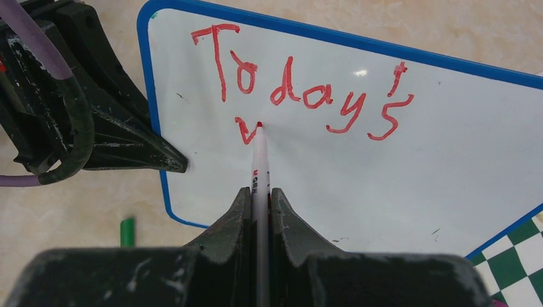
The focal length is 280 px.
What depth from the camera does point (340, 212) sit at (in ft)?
0.789

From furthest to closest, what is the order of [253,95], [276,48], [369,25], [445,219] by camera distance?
[369,25], [445,219], [253,95], [276,48]

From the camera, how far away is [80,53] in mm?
172

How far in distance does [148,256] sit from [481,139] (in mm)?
203

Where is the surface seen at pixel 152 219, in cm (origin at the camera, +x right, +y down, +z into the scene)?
(-13.0, 7.0, 30.0)

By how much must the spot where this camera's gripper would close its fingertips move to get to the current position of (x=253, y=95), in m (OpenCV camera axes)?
(-0.007, -0.057, 0.022)

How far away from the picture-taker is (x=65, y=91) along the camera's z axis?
111 millimetres

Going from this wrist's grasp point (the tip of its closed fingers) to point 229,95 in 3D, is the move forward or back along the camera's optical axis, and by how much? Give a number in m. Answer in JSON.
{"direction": "forward", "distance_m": 0.024}

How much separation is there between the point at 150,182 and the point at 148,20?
20.0 centimetres

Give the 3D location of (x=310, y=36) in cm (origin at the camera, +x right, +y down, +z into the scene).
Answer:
(2.0, -6.2, 14.3)

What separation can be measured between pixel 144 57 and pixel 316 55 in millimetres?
100

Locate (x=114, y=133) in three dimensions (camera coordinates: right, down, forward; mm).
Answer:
(-108, -15, 189)

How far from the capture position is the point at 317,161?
0.203 m

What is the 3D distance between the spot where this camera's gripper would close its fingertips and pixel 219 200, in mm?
111

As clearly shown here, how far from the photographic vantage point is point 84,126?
12.5 centimetres

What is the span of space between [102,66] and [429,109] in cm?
20.7

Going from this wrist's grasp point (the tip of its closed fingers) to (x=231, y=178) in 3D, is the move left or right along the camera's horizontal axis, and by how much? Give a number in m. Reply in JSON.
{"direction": "left", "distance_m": 0.029}

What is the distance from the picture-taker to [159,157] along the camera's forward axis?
207 mm

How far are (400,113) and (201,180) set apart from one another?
0.524ft

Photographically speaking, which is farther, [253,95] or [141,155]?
[141,155]

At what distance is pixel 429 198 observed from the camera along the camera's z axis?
21.5 centimetres

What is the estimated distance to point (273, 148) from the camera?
19.9cm

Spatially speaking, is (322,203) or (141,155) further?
(322,203)

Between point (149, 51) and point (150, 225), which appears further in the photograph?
point (150, 225)

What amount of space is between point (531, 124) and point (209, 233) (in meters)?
0.192

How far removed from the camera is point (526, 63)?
346mm

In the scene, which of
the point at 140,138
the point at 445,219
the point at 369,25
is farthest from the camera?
the point at 369,25
